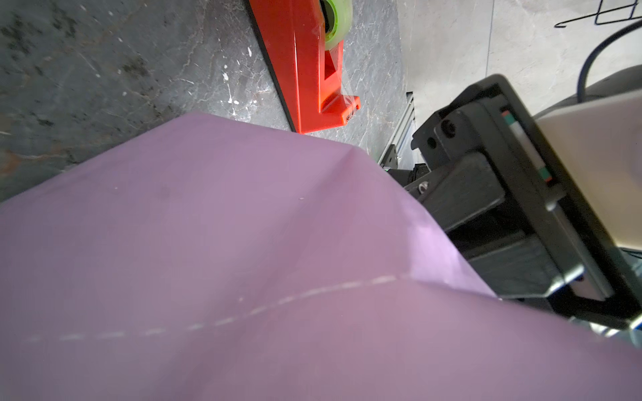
required lateral move for the red tape dispenser at <298, 69> = left
fingertip approach distance the red tape dispenser at <298, 69> = 17.7 cm
Aim at the red tape dispenser at <298, 69> image vertical direction = up
